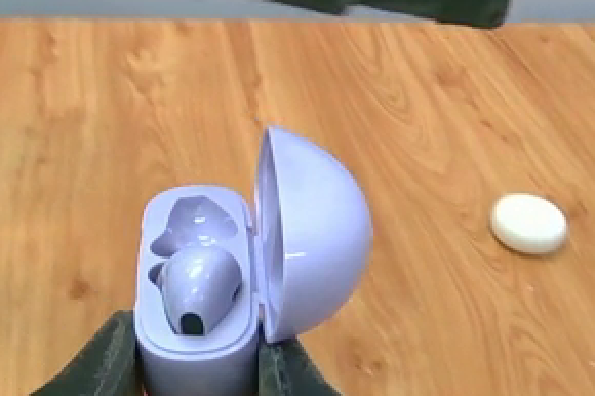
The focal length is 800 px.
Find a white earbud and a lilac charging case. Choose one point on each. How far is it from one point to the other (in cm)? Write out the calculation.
White earbud: pixel (197, 278), depth ≈ 12.8 cm
Lilac charging case: pixel (304, 247), depth ≈ 12.3 cm
Gap across the image ≈ 1.7 cm
Depth gap = 12.8 − 12.3 = 0.5 cm
Straight-line distance = √(gap across the image² + depth gap²) = √(1.7² + 0.5²) = 1.8 cm
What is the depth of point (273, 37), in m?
0.727
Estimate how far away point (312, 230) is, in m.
0.124
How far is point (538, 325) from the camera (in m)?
0.481
